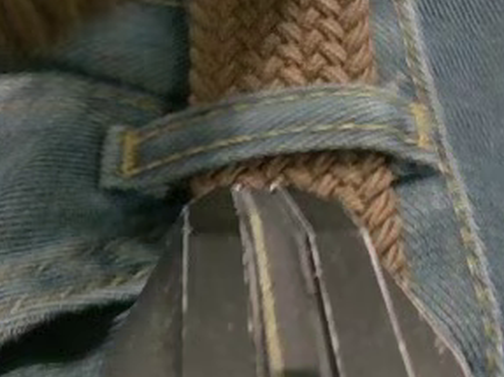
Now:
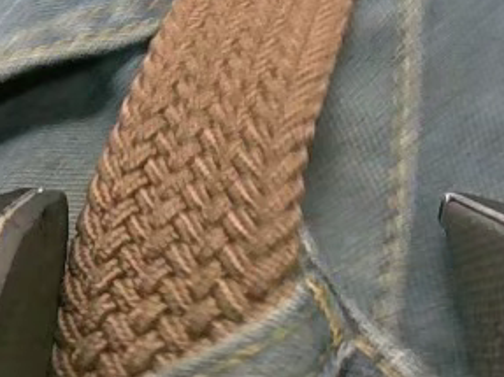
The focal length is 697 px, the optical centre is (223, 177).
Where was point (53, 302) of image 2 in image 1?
on the gripper
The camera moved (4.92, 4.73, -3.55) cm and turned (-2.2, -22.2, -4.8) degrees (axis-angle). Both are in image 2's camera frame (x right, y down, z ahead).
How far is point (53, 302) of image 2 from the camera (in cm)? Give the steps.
Match in image 1: it moves with the camera, so can't triangulate
Depth ≈ 8.8 cm
